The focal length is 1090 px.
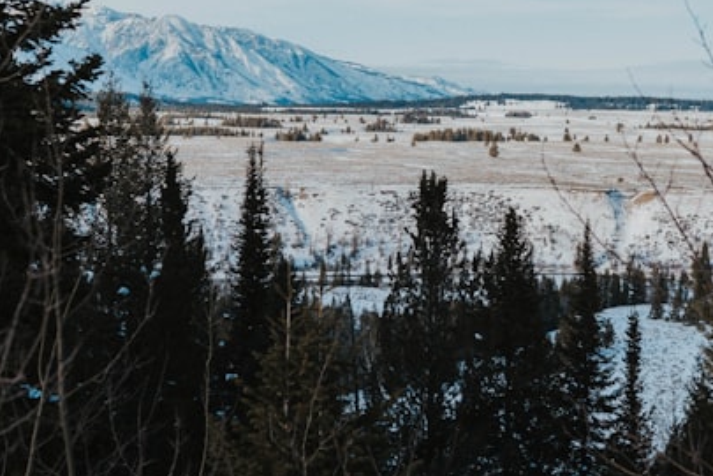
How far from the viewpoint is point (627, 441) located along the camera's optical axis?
2931 centimetres

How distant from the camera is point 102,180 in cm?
1613

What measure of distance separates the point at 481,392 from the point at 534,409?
176 centimetres

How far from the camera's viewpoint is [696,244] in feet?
26.4

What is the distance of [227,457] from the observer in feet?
58.9

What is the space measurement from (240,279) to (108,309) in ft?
36.7

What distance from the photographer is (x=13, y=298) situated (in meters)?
14.7

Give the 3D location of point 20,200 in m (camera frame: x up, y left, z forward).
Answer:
(0.52, 4.35, 14.44)

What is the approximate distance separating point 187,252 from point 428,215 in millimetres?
8589

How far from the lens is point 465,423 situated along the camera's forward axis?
3328cm

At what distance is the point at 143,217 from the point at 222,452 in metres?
20.9

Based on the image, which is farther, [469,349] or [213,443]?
[469,349]

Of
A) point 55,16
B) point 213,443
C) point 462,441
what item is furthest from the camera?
point 462,441

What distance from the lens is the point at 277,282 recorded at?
1225 inches

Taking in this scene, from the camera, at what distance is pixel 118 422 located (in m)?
23.2

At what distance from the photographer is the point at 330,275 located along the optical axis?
78295 millimetres

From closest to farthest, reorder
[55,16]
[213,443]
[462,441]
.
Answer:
[55,16] → [213,443] → [462,441]

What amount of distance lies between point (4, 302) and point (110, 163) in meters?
2.85

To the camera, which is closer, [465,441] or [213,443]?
[213,443]

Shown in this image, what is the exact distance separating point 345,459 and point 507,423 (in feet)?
57.8

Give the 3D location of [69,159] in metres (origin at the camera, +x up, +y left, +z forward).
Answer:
(1.13, 4.02, 15.55)

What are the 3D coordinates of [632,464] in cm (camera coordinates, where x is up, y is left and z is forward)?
(-609, -752, 2964)

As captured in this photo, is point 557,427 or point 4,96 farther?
point 557,427
